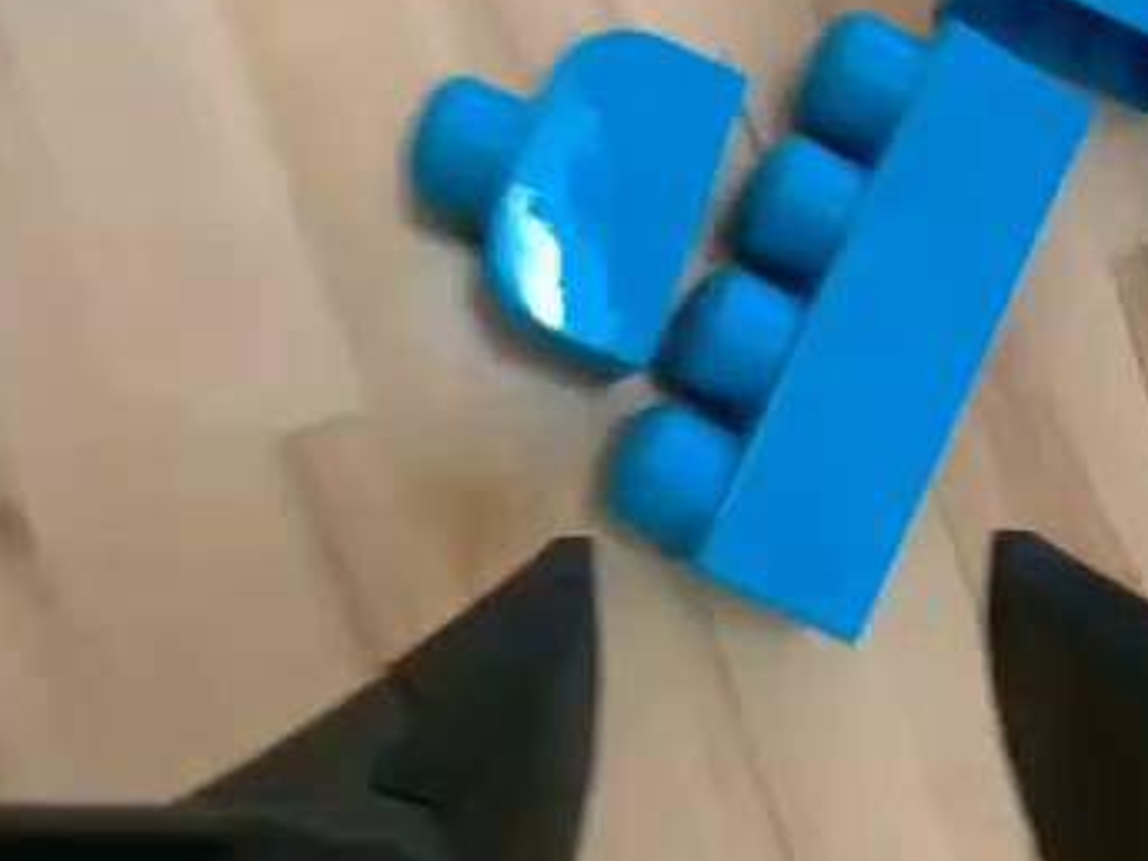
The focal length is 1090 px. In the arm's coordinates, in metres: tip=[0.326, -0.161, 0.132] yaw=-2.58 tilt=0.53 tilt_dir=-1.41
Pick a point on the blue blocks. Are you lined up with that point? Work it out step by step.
Blue blocks: at (879, 298)
Spot straight below the gripper: (590, 560)
Gap right in the image ≈ 0.053 m
Gap up in the image ≈ 0.054 m
Image right, in the arm's axes = (cos(yaw), sin(yaw)) = (cos(-2.58), sin(-2.58)) = (-0.846, -0.533)
Image up, in the arm's axes = (-sin(yaw), cos(yaw)) = (0.533, -0.846)
Move = gap right × image right + gap up × image up = 0.053 × (-0.846, -0.533) + 0.054 × (0.533, -0.846) = (-0.016, -0.074) m
Target = tip + move = (0.326, -0.161) + (-0.016, -0.074) = (0.310, -0.235) m
Length of the move = √((-0.016)² + (-0.074)²) = 0.076 m
Lined up (within 0.02 m)? 0.076 ≥ 0.02, so no
